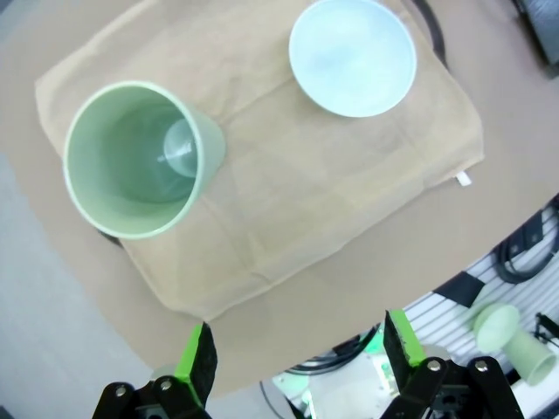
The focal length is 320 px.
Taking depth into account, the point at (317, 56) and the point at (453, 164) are 19.4 cm apart.
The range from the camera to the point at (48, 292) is 130.3 cm.
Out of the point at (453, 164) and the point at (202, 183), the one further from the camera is the point at (453, 164).
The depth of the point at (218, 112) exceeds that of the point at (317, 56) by 5.5 cm.
